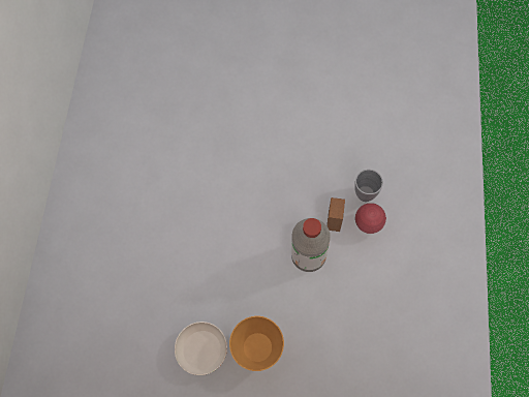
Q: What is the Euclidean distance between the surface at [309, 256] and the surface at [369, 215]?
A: 147 millimeters
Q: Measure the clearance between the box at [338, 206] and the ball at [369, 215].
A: 23 millimeters
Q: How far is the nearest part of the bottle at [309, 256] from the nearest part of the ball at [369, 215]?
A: 68 millimeters
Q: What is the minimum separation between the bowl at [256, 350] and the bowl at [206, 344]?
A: 15 millimeters
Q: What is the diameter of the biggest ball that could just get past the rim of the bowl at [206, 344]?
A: 88 millimeters
